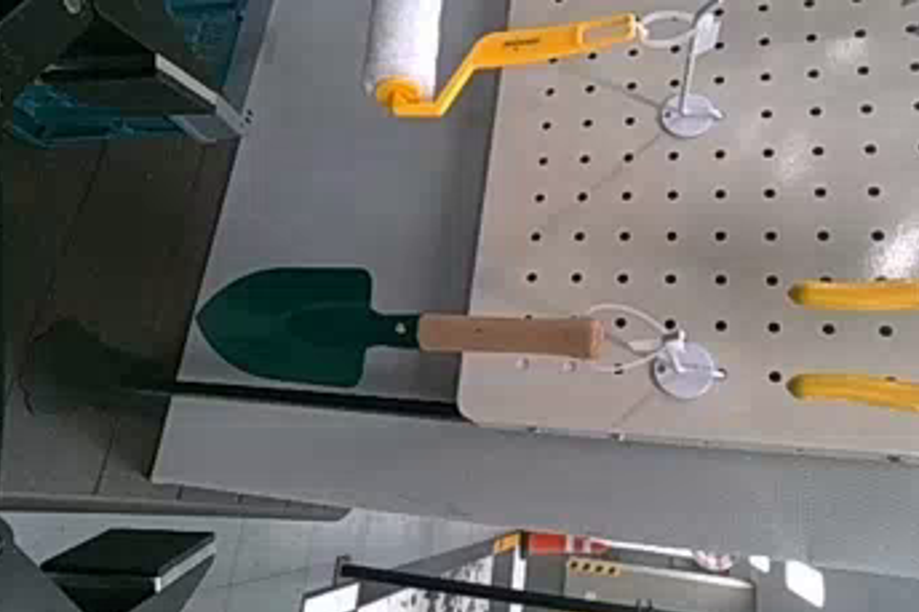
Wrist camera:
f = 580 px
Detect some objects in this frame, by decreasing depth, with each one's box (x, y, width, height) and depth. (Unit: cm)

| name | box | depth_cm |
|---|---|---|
| teal plastic crate | [8, 0, 238, 147] | 34.2 |
| yellow paint roller | [363, 0, 275, 118] | 32.5 |
| green garden trowel | [198, 267, 406, 121] | 29.6 |

